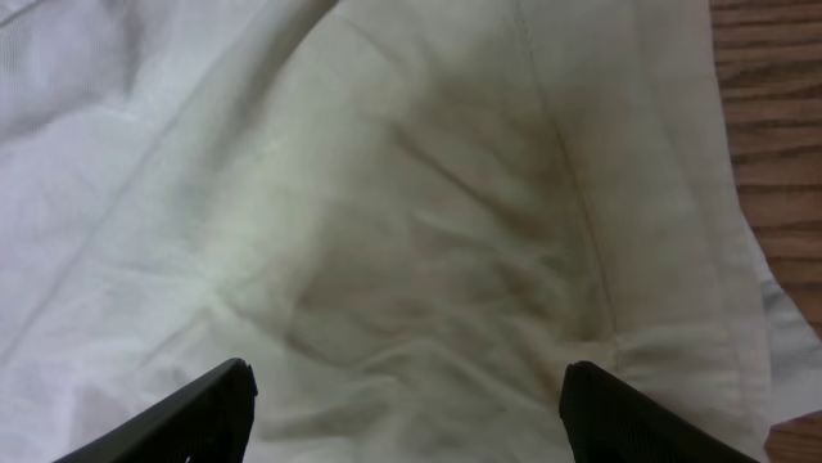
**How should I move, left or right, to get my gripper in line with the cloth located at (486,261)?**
With respect to the fingers, the cloth located at (486,261) is located on the right.

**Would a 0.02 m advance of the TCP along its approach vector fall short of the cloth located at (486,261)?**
yes

